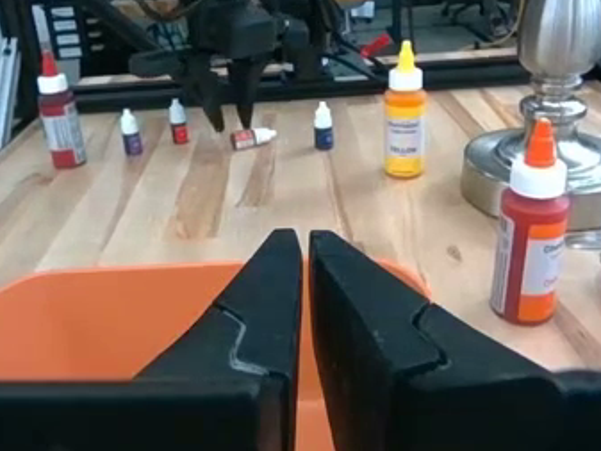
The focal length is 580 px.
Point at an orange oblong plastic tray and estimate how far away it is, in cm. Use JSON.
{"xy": [43, 334], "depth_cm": 27.8}
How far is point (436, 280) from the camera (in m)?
0.382
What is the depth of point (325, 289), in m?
0.092
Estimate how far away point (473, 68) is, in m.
0.770
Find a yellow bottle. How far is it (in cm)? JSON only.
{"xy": [405, 97], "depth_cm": 49.1}
